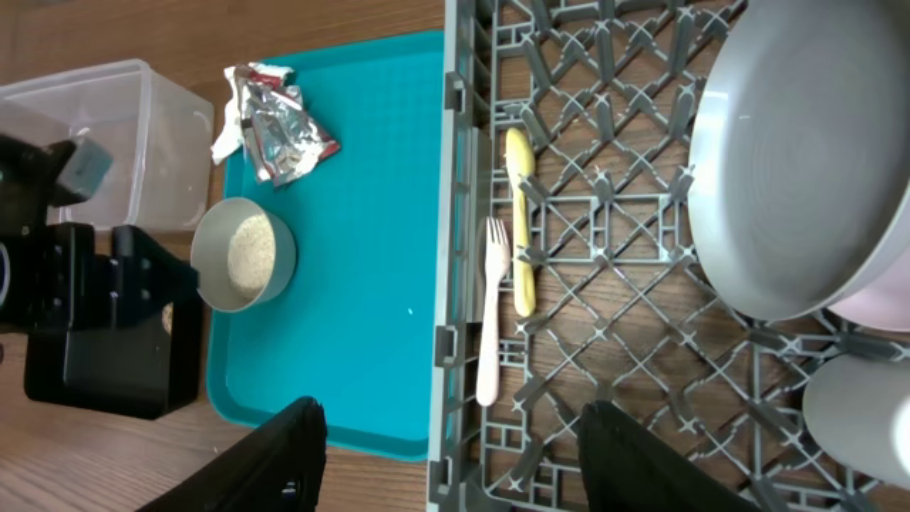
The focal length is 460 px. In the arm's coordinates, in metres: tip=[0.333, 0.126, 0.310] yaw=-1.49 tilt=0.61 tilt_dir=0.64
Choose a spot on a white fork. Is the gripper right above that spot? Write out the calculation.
White fork: at (498, 239)
Spot straight below the gripper: (581, 326)
Error right in the picture ≈ -0.065 m
Error up in the picture ≈ 0.070 m
Picture right, in the arm's axes = (cos(yaw), sin(yaw)) = (cos(-1.49), sin(-1.49)) = (0.081, -0.997)
Picture up, in the arm's axes = (-sin(yaw), cos(yaw)) = (0.997, 0.081)
Move = error right * picture right + error up * picture up = -0.065 * (0.081, -0.997) + 0.070 * (0.997, 0.081) = (0.065, 0.070) m
Target = tip + move = (0.333, 0.126) + (0.065, 0.070) = (0.398, 0.196) m
Length of the move = sqrt(0.065^2 + 0.070^2) = 0.096 m
Lined up (within 0.02 m)? 0.096 >= 0.02, so no
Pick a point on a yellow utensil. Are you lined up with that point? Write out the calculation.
Yellow utensil: at (519, 155)
Spot straight below the gripper: (581, 326)
Error right in the picture ≈ -0.046 m
Error up in the picture ≈ 0.140 m
Picture right, in the arm's axes = (cos(yaw), sin(yaw)) = (cos(-1.49), sin(-1.49)) = (0.081, -0.997)
Picture up, in the arm's axes = (-sin(yaw), cos(yaw)) = (0.997, 0.081)
Move = error right * picture right + error up * picture up = -0.046 * (0.081, -0.997) + 0.140 * (0.997, 0.081) = (0.136, 0.057) m
Target = tip + move = (0.333, 0.126) + (0.136, 0.057) = (0.469, 0.183) m
Length of the move = sqrt(0.136^2 + 0.057^2) = 0.147 m
Lined up (within 0.02 m)? 0.147 >= 0.02, so no
